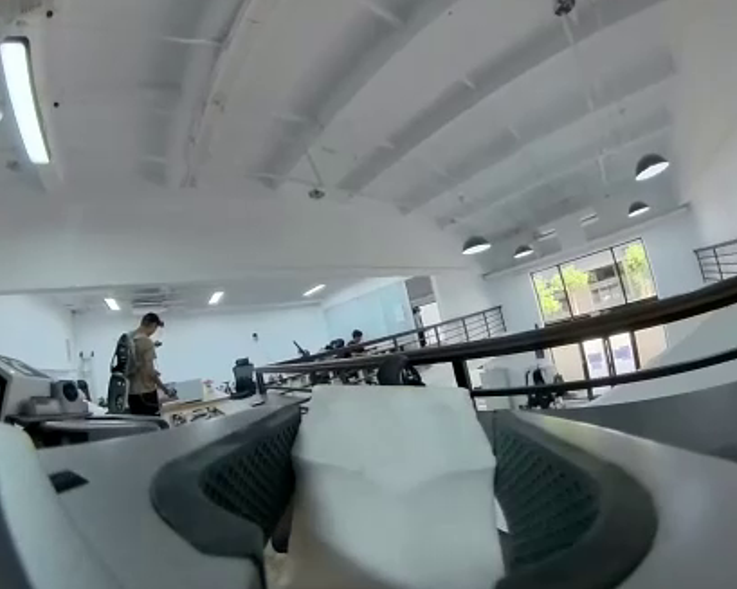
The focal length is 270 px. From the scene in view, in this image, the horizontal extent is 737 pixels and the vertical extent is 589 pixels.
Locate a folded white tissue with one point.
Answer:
(386, 534)

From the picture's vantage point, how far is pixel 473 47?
226.0cm

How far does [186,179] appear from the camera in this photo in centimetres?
313.5

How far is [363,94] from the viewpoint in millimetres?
2782

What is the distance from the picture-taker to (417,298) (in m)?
6.26

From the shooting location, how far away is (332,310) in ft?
21.95

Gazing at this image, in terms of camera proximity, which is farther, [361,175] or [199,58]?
[361,175]

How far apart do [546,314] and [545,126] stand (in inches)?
178.06

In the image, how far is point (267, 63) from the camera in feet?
6.95

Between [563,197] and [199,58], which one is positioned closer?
[199,58]

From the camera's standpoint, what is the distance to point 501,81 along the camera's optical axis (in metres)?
2.61

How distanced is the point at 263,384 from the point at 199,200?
104.21 inches

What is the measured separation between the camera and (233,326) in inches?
271.99

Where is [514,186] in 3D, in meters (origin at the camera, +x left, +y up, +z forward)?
(-3.202, 2.399, 5.272)

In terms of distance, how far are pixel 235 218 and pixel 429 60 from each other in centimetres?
329.7

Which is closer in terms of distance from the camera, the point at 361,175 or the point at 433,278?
the point at 361,175

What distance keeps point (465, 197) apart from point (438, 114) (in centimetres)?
260.5

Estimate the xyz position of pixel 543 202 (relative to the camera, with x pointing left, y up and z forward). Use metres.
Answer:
(-4.315, 2.282, 5.769)
